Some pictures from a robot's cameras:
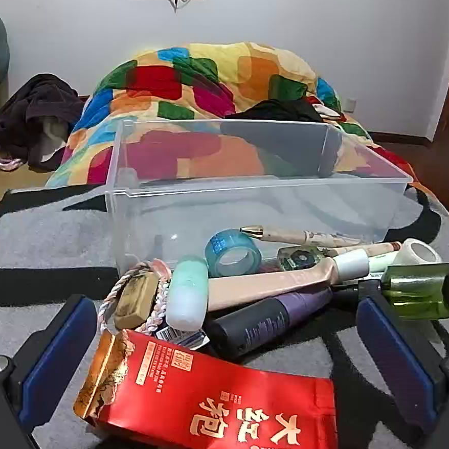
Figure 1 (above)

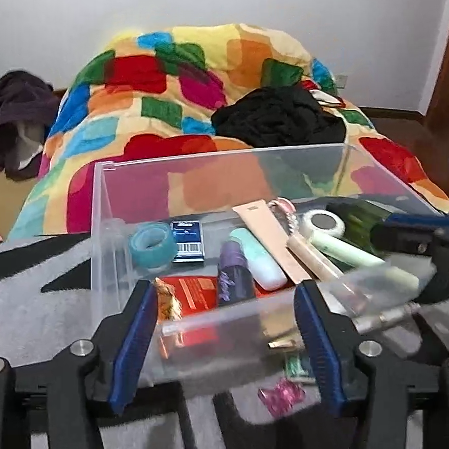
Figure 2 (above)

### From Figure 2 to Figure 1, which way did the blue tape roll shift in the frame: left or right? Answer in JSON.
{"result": "right"}

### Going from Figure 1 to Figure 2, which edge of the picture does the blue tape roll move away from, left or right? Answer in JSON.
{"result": "right"}

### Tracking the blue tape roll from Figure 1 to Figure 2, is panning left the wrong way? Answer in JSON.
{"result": "no"}

